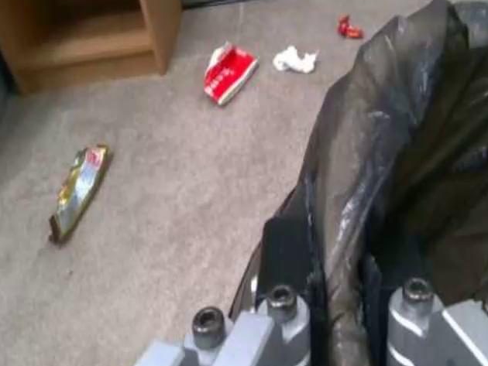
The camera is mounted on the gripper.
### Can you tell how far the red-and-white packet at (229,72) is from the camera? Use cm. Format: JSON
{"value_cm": 94.9}

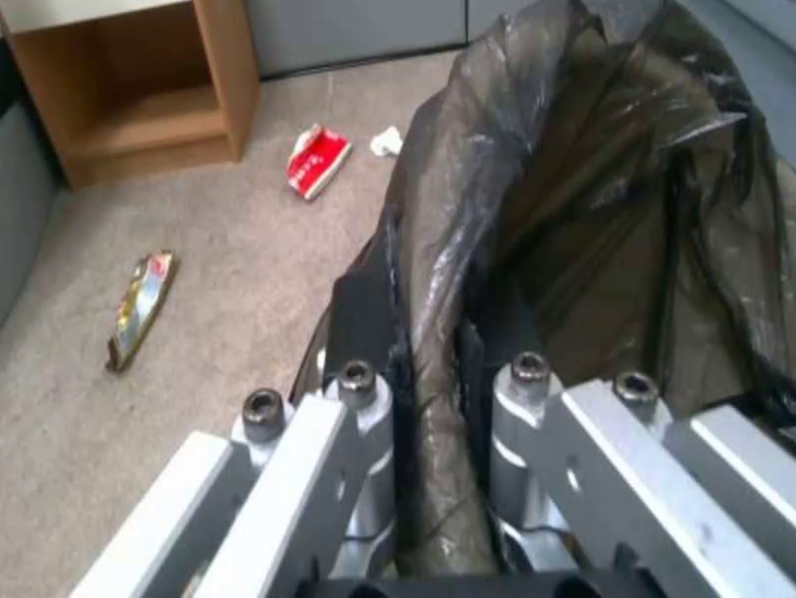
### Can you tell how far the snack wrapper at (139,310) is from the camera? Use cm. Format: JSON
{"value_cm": 81.0}

